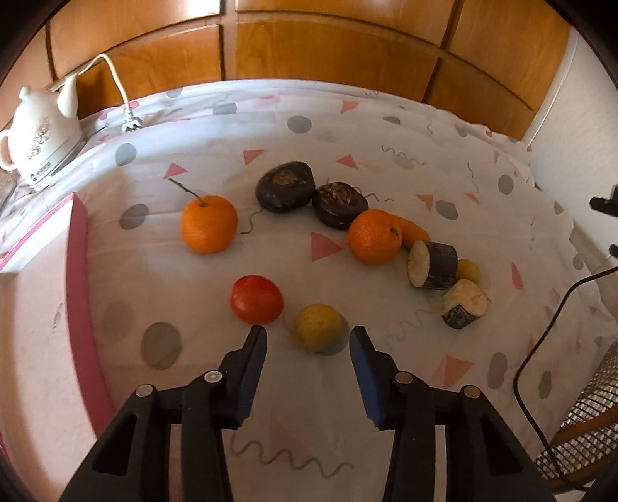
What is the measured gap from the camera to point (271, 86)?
296 millimetres

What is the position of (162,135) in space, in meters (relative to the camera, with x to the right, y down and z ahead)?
(-0.170, -0.156, 0.208)

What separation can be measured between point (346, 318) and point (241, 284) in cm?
6.7

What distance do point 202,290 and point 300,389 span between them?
8.6 cm

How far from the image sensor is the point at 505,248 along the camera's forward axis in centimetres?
20.5

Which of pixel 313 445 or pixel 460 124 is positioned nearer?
pixel 313 445

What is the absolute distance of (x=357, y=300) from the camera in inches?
6.08

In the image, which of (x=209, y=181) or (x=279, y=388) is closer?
(x=279, y=388)

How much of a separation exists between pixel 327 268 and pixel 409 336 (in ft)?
0.241

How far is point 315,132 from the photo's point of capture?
0.840 ft

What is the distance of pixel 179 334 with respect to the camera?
0.410 ft

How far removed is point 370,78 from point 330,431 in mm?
491

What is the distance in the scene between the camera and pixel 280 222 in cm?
18.0

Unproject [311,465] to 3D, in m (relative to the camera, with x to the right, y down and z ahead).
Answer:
(0.002, 0.106, 0.096)

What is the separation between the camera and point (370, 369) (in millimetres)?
77

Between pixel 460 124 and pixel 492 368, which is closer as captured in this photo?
pixel 492 368

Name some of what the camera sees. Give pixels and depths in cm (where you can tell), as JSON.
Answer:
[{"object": "white patterned cloth", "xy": [348, 128], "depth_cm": 26.7}, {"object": "red tomato", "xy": [256, 298], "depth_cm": 12.4}, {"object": "carrot", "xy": [414, 231], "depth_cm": 17.4}, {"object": "white kettle", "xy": [39, 139]}, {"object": "pink box", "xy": [79, 270]}]

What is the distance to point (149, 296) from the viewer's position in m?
0.134
